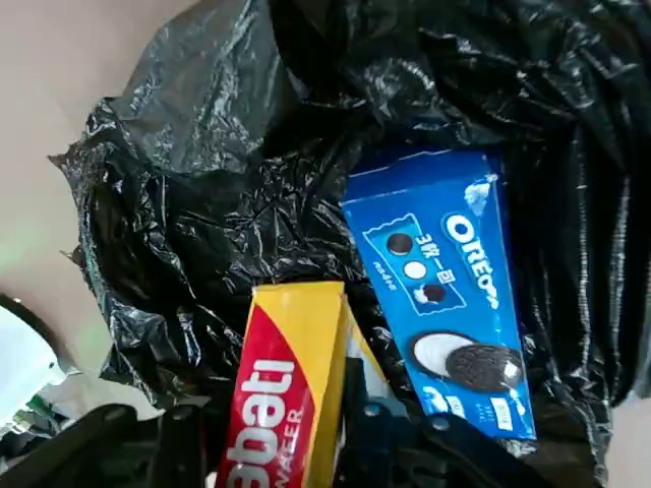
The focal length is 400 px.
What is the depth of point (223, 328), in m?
0.32
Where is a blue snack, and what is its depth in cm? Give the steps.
Pixel: (449, 286)
Opposite edges: (382, 309), (513, 292)
Apparent span = √((513 − 382)² + (309 − 292)²) = 132 px
Actual span ≈ 5.9 cm
Distance from the camera = focal length × actual span / apparent span = 400 × 5.9 / 132 = 17.9 cm
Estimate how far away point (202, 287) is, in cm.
30.4
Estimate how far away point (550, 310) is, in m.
0.18
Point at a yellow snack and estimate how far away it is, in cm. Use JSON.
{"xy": [279, 397], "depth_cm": 11.0}
